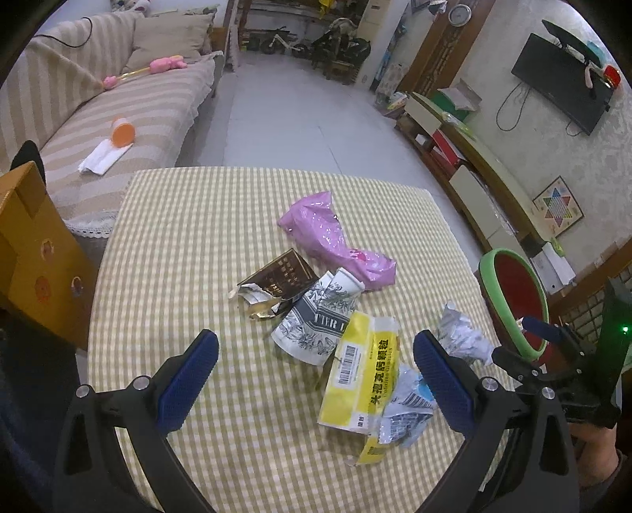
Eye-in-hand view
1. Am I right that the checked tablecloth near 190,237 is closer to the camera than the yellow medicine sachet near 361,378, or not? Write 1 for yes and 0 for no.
0
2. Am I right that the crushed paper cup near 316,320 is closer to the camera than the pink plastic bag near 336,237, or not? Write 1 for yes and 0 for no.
1
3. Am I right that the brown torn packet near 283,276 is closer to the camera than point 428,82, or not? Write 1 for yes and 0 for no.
1
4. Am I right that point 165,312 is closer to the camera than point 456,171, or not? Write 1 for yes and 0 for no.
1
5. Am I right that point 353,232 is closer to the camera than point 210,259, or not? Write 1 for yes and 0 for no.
0
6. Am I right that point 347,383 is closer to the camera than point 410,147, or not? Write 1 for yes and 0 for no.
1
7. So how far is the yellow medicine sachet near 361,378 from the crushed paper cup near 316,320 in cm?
Approx. 7.3 centimetres.
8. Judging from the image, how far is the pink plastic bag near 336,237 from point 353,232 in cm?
Approx. 7.3 centimetres.
